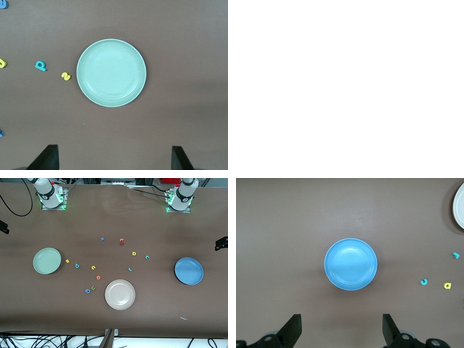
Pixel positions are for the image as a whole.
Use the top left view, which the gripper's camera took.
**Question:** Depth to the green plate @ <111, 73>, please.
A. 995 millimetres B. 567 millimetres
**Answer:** B.

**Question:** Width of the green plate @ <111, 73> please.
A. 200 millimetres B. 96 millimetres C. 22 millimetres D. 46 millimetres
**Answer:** A.

